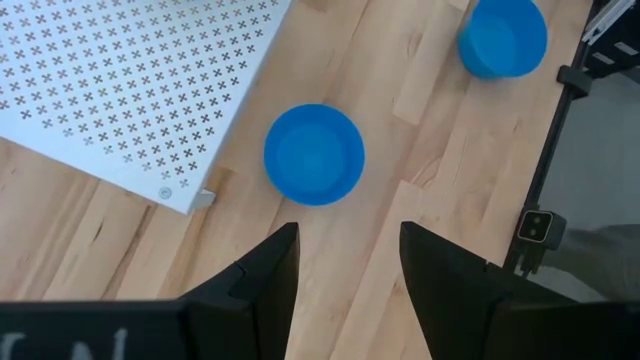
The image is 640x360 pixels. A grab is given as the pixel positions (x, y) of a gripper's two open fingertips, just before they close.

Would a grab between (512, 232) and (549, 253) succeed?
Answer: Yes

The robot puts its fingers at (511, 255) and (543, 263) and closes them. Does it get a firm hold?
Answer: Yes

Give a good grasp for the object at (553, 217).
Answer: [[510, 246], [548, 260]]

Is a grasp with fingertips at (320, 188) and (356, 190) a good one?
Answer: No

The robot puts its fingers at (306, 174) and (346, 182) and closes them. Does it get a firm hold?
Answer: No

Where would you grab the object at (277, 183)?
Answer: [[257, 174], [289, 171]]

